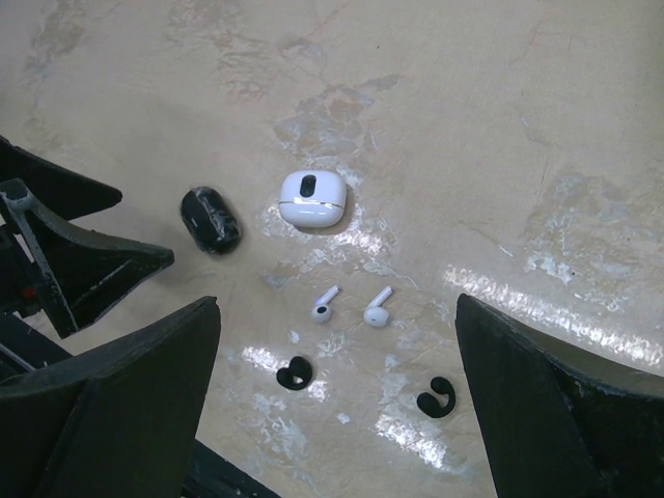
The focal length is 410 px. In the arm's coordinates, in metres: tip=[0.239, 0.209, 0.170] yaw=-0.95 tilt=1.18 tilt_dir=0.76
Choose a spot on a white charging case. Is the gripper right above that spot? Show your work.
White charging case: at (312, 201)
Spot straight below the gripper: (405, 337)
Gap right in the image ≈ -0.061 m
Gap up in the image ≈ 0.100 m
Image right, in the arm's axes = (cos(yaw), sin(yaw)) = (cos(-0.95), sin(-0.95)) = (0.582, -0.813)
Image up, in the arm's axes = (-sin(yaw), cos(yaw)) = (0.813, 0.582)
Move = gap right · image right + gap up · image up = -0.061 · (0.582, -0.813) + 0.100 · (0.813, 0.582) = (0.046, 0.108) m
Goal = tip + move = (0.239, 0.209) + (0.046, 0.108) = (0.285, 0.317) m
Distance to move = √(0.046² + 0.108²) = 0.117 m
Lined up (within 0.02 m)? 0.117 ≥ 0.02, so no
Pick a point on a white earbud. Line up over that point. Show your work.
White earbud: at (377, 316)
Spot straight below the gripper: (405, 337)
Gap right in the image ≈ -0.017 m
Gap up in the image ≈ 0.014 m
Image right, in the arm's axes = (cos(yaw), sin(yaw)) = (cos(-0.95), sin(-0.95)) = (0.582, -0.813)
Image up, in the arm's axes = (-sin(yaw), cos(yaw)) = (0.813, 0.582)
Move = gap right · image right + gap up · image up = -0.017 · (0.582, -0.813) + 0.014 · (0.813, 0.582) = (0.001, 0.022) m
Goal = tip + move = (0.239, 0.209) + (0.001, 0.022) = (0.240, 0.231) m
Distance to move = √(0.001² + 0.022²) = 0.022 m
Already lined up (within 0.02 m)? 0.022 ≥ 0.02, so no
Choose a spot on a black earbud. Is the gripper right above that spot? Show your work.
Black earbud: at (296, 376)
Spot straight below the gripper: (405, 337)
Gap right in the image ≈ -0.079 m
Gap up in the image ≈ -0.027 m
Image right, in the arm's axes = (cos(yaw), sin(yaw)) = (cos(-0.95), sin(-0.95)) = (0.582, -0.813)
Image up, in the arm's axes = (-sin(yaw), cos(yaw)) = (0.813, 0.582)
Move = gap right · image right + gap up · image up = -0.079 · (0.582, -0.813) + (-0.027) · (0.813, 0.582) = (-0.068, 0.049) m
Goal = tip + move = (0.239, 0.209) + (-0.068, 0.049) = (0.171, 0.258) m
Distance to move = √((-0.068)² + 0.049²) = 0.084 m
Lined up (within 0.02 m)? 0.084 ≥ 0.02, so no
